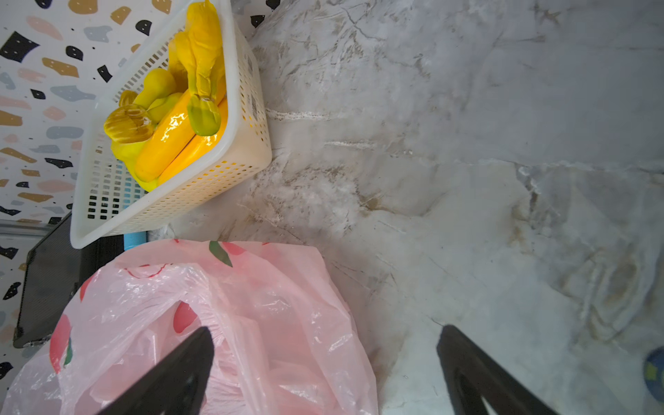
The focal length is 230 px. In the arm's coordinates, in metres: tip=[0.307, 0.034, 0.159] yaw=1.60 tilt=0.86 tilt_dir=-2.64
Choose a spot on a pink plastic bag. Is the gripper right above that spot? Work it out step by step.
Pink plastic bag: at (104, 324)
Spot straight below the gripper: (401, 304)
Gap right in the image ≈ -0.239 m
Gap up in the image ≈ -0.018 m
Image right, in the arm's axes = (cos(yaw), sin(yaw)) = (cos(1.60), sin(1.60)) = (-0.029, 1.000)
Image up, in the arm's axes = (-sin(yaw), cos(yaw)) = (-1.000, -0.029)
Move = gap right * image right + gap up * image up = -0.239 * (-0.029, 1.000) + (-0.018) * (-1.000, -0.029) = (0.025, -0.238) m
Goal = tip + move = (0.307, 0.034) + (0.025, -0.238) = (0.332, -0.204) m
Length of the move = sqrt(0.025^2 + (-0.238)^2) = 0.239 m
Lined up (within 0.02 m)? 0.239 >= 0.02, so no
